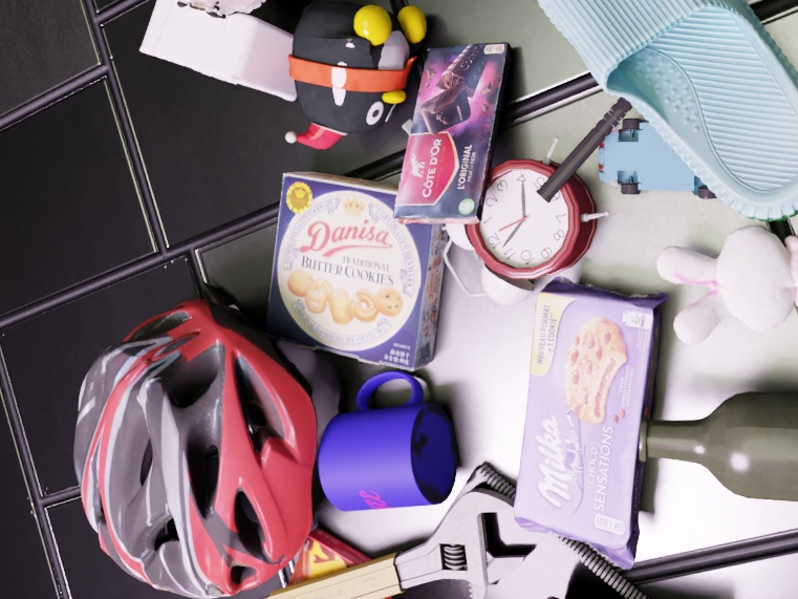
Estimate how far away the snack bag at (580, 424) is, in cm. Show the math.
Opposite edges: (601, 288), (571, 538)
Physical span: about 19.0 cm
Apparent span = sqrt((601 - 571)^2 + (538 - 288)^2) = 252 px
Focal length: about 960 px
Depth = focal length * physical span / apparent span = 960 * 19.0 / 252 = 72.4 cm
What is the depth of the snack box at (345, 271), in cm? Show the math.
Opposite edges: (370, 182), (347, 357)
Physical span: about 14.8 cm
Apparent span = sqrt((370 - 347)^2 + (357 - 182)^2) = 177 px
Depth = focal length * physical span / apparent span = 960 * 14.8 / 177 = 80.3 cm
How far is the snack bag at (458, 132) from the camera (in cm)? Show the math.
Opposite edges: (469, 44), (434, 224)
Physical span: about 14.2 cm
Apparent span = sqrt((469 - 434)^2 + (224 - 44)^2) = 183 px
Depth = focal length * physical span / apparent span = 960 * 14.2 / 183 = 74.5 cm
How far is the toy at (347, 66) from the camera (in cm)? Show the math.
Opposite edges: (325, 1), (325, 149)
Physical span: about 11.8 cm
Apparent span = 149 - 1 = 148 px
Depth = focal length * physical span / apparent span = 960 * 11.8 / 148 = 76.5 cm
